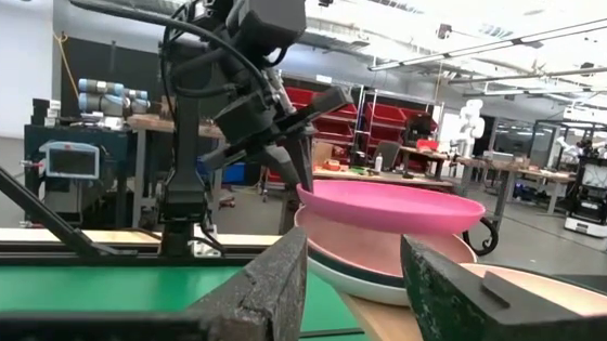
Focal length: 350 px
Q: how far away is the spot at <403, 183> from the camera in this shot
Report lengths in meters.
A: Depth: 2.991 m.
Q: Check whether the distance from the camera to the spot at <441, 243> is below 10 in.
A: no
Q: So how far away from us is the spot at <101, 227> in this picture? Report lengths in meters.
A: About 2.506 m from the camera.
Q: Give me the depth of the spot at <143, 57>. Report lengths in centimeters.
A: The camera is 348.7 cm from the spot at <143, 57>.
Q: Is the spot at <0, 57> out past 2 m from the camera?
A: yes
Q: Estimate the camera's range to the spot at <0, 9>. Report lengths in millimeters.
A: Looks like 4211 mm.
